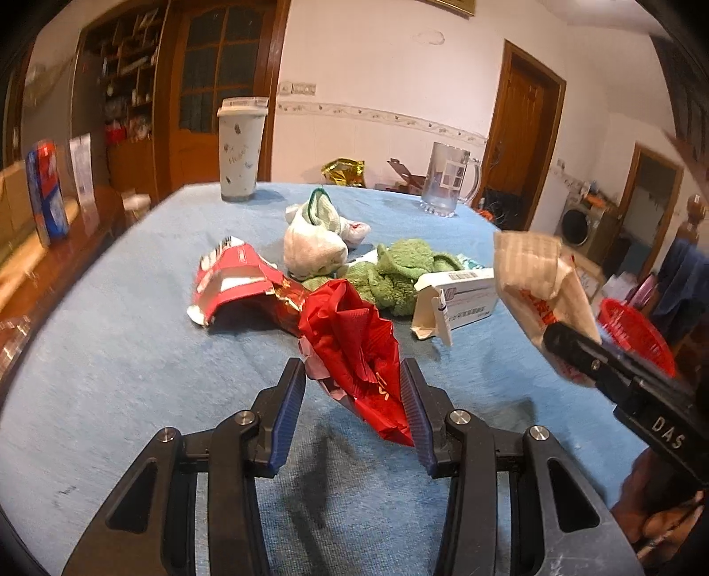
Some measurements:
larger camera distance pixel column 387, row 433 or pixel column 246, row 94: Pixel column 246, row 94.
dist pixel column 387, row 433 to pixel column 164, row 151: 2.6 m.
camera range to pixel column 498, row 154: 2.3 m.
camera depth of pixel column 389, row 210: 0.5 m.
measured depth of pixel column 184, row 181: 2.0 m.
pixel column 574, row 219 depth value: 2.5 m.
